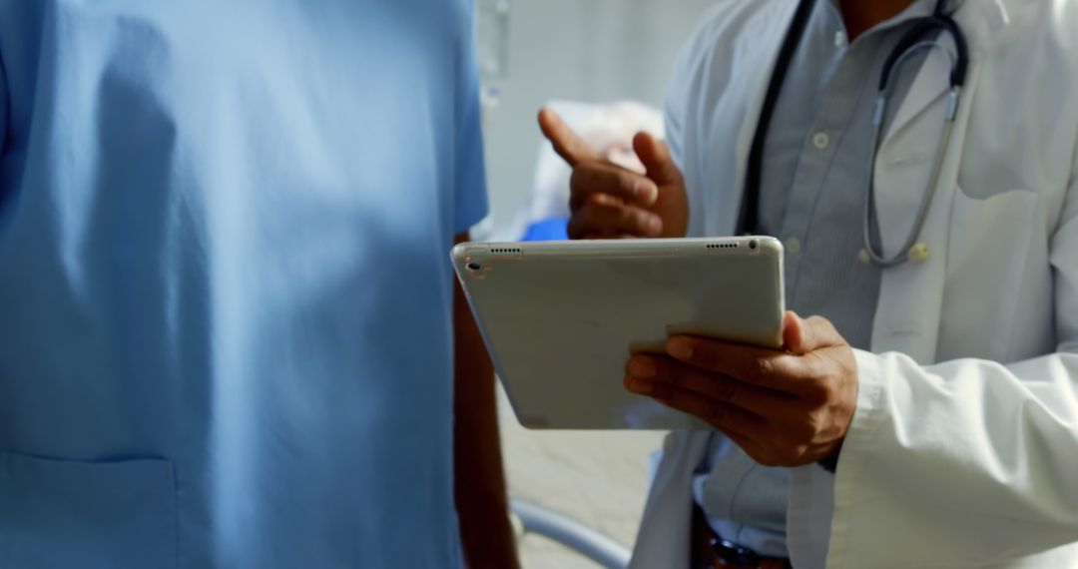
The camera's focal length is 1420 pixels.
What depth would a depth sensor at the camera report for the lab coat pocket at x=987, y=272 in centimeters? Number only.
90.9
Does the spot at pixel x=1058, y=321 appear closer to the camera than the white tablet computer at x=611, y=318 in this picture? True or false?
false
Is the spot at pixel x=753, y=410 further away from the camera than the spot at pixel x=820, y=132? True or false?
false
